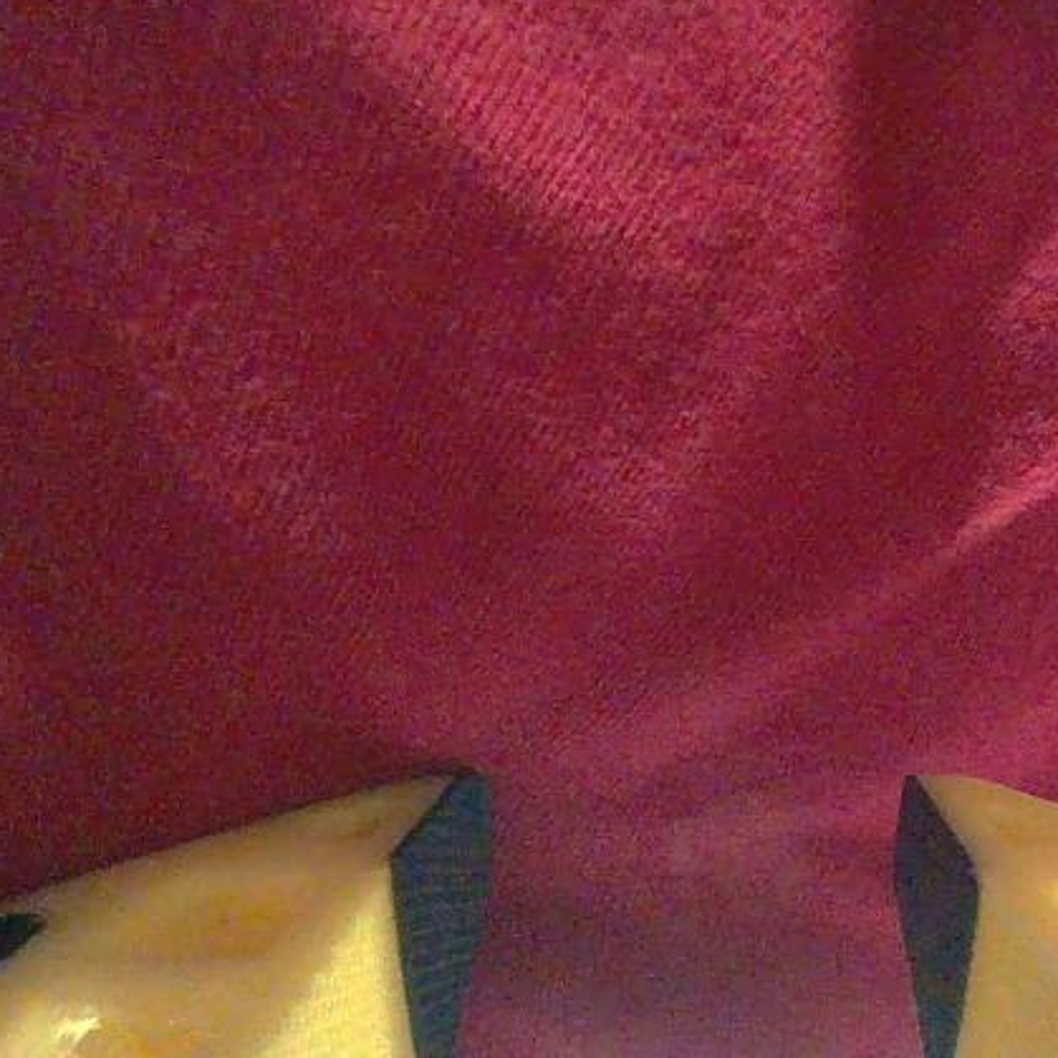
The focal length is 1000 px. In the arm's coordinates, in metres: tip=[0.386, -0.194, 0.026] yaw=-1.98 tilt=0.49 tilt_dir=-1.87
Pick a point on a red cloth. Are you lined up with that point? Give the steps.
Red cloth: at (715, 339)
Where the gripper would land: (685, 761)
Offset right in the image ≈ 0.001 m
Offset up in the image ≈ 0.044 m
Image right, in the arm's axes = (cos(yaw), sin(yaw)) = (cos(-1.98), sin(-1.98)) = (-0.398, -0.917)
Image up, in the arm's axes = (-sin(yaw), cos(yaw)) = (0.917, -0.398)
Move = offset right × image right + offset up × image up = 0.001 × (-0.398, -0.917) + 0.044 × (0.917, -0.398) = (0.040, -0.018) m
Target = tip + move = (0.386, -0.194) + (0.040, -0.018) = (0.426, -0.212) m
Distance to move = √(0.040² + (-0.018)²) = 0.044 m
Lined up (within 0.02 m)? 0.044 ≥ 0.02, so no
